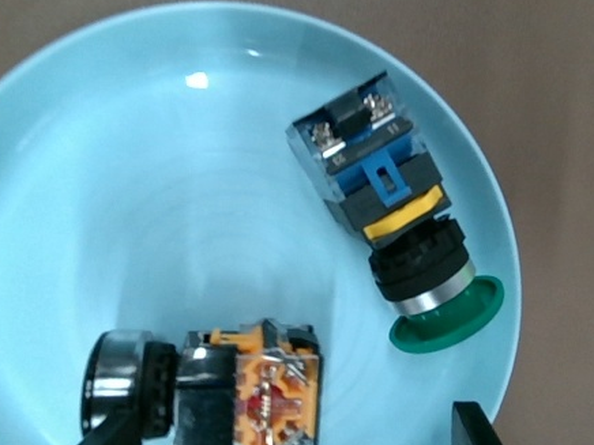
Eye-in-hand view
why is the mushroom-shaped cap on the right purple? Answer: it's actually green, not purple.
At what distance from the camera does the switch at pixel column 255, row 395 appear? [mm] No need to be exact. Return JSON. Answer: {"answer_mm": 157}
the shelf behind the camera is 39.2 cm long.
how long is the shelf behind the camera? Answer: 39.2 cm
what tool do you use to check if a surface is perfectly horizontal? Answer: a spirit level
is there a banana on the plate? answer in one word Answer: no
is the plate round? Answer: yes, it's round
